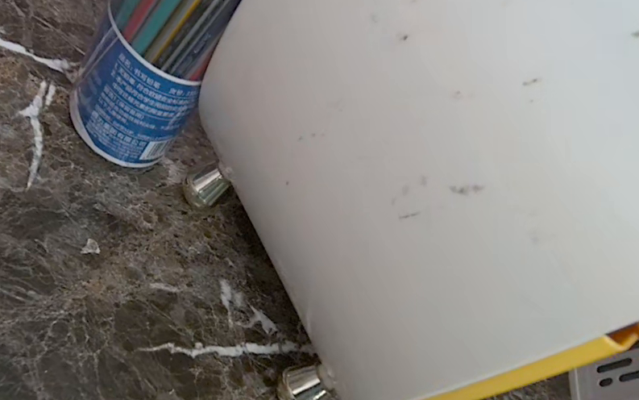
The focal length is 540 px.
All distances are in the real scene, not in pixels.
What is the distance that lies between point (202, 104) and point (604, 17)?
170 mm

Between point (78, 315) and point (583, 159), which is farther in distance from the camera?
point (78, 315)

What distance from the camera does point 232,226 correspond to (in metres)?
0.343

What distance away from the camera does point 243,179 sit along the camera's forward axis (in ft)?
0.888

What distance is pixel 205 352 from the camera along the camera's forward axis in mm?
286

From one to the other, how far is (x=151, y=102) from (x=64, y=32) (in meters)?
0.107

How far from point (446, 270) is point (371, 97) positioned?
0.205 ft

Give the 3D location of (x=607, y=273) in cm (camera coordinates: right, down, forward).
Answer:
(7.8, 2.1, 17.4)

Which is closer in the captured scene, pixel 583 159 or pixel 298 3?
pixel 583 159

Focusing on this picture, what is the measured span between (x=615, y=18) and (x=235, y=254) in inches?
8.54

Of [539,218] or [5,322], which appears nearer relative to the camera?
[539,218]

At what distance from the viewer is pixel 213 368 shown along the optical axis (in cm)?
28.5

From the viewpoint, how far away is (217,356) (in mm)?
289

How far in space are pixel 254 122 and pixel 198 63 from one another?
4.1 cm

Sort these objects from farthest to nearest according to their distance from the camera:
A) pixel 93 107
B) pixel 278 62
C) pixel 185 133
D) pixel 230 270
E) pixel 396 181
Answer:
pixel 185 133 → pixel 230 270 → pixel 93 107 → pixel 278 62 → pixel 396 181

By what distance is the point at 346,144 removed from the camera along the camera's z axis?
0.706ft

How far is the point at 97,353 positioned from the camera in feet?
0.800

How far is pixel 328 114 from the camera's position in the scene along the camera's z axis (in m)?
0.218

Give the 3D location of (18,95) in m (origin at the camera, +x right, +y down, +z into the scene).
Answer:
(-0.169, -0.056, 0.282)

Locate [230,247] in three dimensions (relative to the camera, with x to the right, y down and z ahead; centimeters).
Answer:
(-5.8, 2.8, 33.3)

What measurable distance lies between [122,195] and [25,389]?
0.388 feet

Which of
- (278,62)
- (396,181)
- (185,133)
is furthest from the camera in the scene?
(185,133)

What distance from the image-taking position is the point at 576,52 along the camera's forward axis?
0.181 metres
